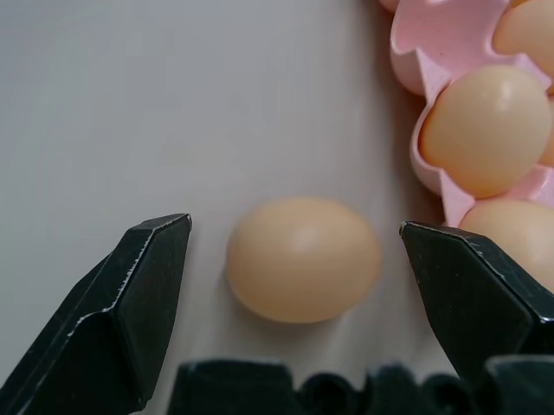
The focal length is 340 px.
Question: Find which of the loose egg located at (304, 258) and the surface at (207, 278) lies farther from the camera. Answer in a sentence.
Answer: Of the two, the loose egg located at (304, 258) and the surface at (207, 278), the farther is the surface at (207, 278).

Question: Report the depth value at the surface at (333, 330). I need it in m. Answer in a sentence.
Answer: The distance from the camera to the surface at (333, 330) is 0.111 m.

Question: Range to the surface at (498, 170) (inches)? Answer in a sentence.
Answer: The range from the camera to the surface at (498, 170) is 4.2 in.

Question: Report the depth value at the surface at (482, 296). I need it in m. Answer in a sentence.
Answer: The surface at (482, 296) appears at a camera distance of 0.065 m.

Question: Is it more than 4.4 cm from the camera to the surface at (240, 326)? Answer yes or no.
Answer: Yes.

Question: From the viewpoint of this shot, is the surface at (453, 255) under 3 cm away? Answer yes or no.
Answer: No.

